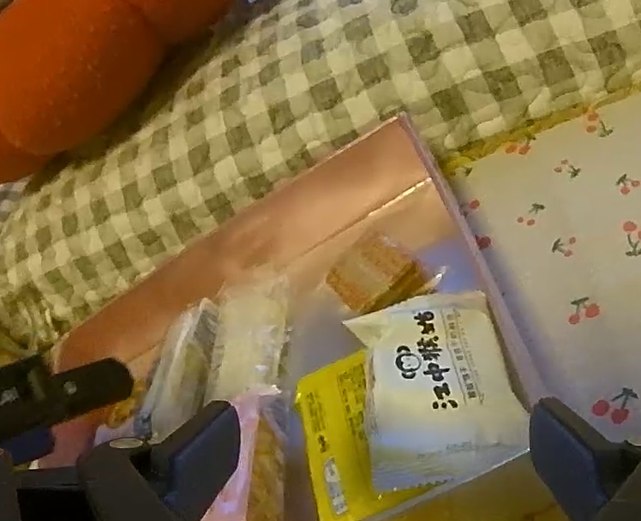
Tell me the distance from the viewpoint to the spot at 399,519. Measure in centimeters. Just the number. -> 18.4
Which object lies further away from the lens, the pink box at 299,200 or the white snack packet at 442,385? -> pink box
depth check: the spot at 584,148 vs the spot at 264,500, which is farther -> spot at 584,148
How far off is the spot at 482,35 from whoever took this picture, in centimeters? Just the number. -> 32.1
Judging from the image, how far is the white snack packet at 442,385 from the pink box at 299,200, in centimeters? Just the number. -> 15.3
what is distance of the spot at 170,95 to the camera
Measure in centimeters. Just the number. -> 45.6
